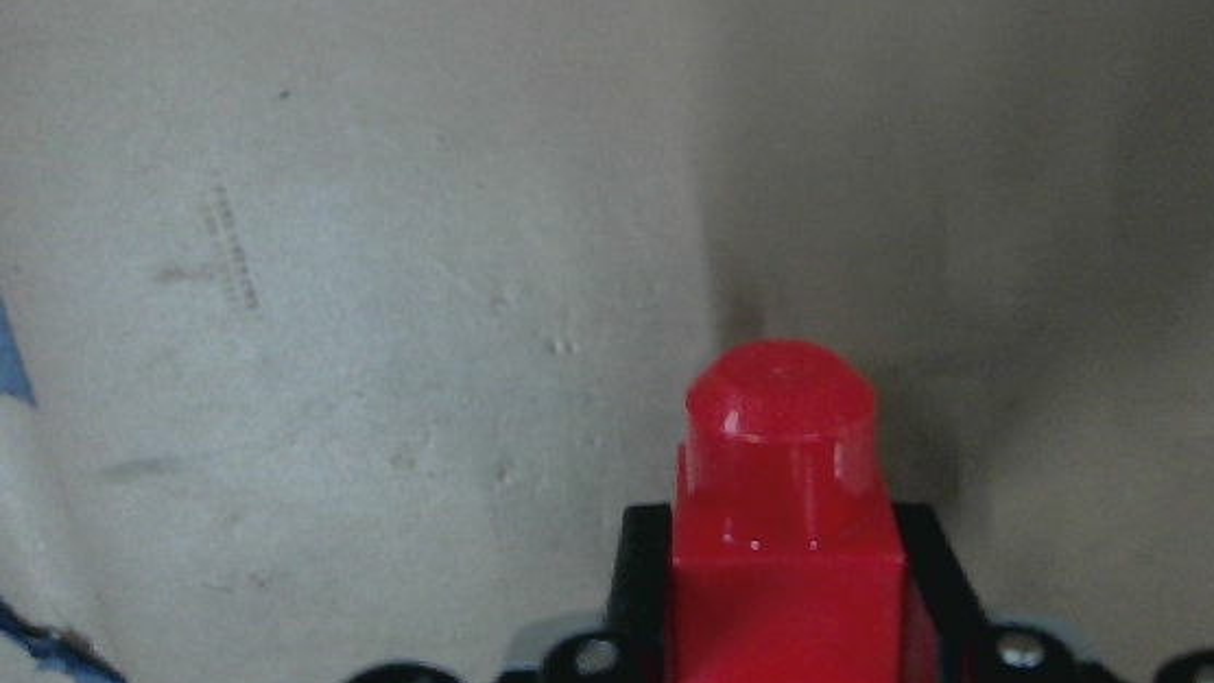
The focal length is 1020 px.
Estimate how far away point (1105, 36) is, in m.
0.15
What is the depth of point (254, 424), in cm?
16.9
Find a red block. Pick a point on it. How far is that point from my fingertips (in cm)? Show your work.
Where the fingertips would meet: at (777, 568), depth ≈ 16.0 cm
Red block: at (789, 550), depth ≈ 13.6 cm
Ahead = object depth - fingertip depth = 13.6 - 16.0 = -2.4 cm
Right of the fingertips ≈ 0.0 cm
Down from the fingertips ≈ -1.1 cm
Total distance = sqrt(ahead^2 + right^2 + down^2) = sqrt((-2.4)^2 + 0.0^2 + (-1.1)^2) = 2.6 cm
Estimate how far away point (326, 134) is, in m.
0.15
